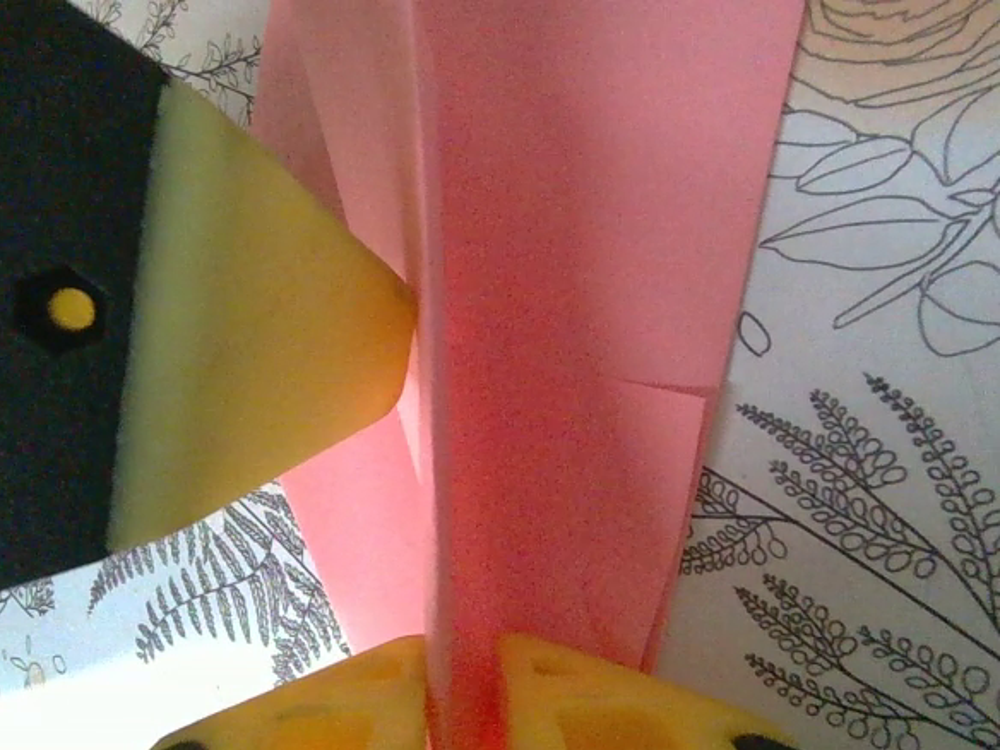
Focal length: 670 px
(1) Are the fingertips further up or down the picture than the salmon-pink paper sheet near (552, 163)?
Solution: Down
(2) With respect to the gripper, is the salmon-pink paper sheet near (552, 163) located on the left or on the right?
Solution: Right
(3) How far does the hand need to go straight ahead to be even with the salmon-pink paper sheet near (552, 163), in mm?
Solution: 26 mm
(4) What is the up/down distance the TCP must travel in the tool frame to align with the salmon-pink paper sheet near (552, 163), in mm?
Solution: 64 mm up
